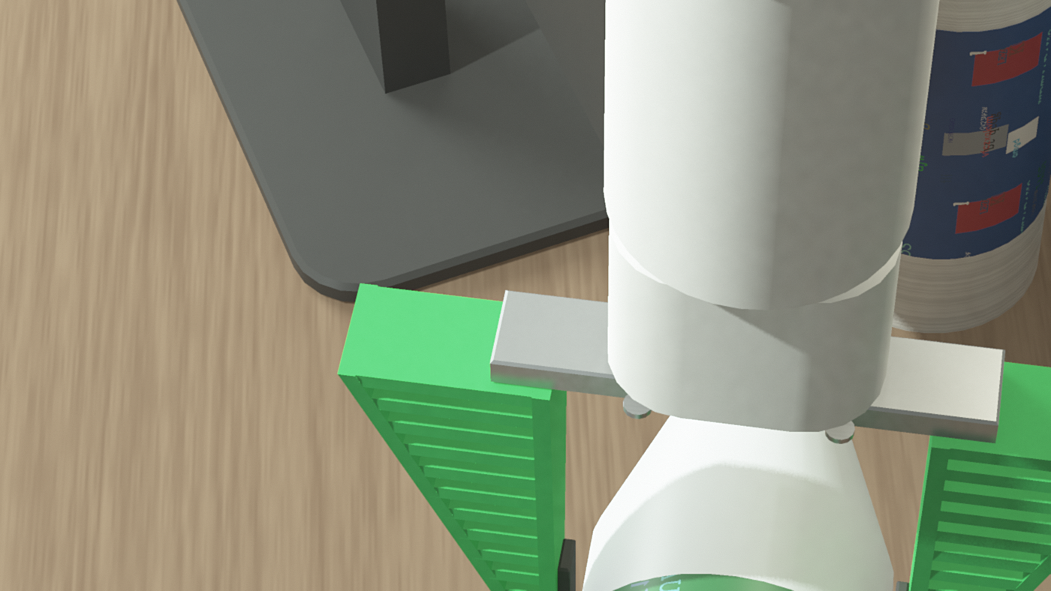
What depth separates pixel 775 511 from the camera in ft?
2.01

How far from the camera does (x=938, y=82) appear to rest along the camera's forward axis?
39.65 inches

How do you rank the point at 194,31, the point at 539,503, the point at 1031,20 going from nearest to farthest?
1. the point at 539,503
2. the point at 1031,20
3. the point at 194,31

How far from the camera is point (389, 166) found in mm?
1146

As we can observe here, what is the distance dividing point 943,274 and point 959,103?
0.09 metres

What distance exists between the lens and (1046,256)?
112.5 centimetres

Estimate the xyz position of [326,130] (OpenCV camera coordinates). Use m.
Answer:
(-0.071, -0.059, 1.158)

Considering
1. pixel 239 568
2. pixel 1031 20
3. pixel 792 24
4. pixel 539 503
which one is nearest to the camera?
pixel 792 24

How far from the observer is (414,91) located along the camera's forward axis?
3.833 feet

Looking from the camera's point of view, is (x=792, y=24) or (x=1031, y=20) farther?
(x=1031, y=20)

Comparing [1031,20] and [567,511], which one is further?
[567,511]

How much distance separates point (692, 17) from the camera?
458 mm

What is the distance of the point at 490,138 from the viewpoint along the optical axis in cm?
115.3

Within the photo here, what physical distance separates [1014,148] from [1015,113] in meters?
0.02

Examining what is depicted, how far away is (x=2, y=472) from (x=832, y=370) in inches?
23.67

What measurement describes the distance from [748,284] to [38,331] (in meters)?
0.65

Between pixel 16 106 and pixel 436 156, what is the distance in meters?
0.16

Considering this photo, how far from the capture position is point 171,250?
3.737 feet

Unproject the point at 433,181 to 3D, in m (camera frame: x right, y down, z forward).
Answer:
(-0.032, -0.040, 1.141)

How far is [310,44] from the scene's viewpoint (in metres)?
1.18

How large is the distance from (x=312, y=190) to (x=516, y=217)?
73 millimetres

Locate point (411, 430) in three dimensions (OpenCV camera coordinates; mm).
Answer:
(-20, 24, 570)

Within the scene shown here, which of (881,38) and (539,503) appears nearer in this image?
(881,38)
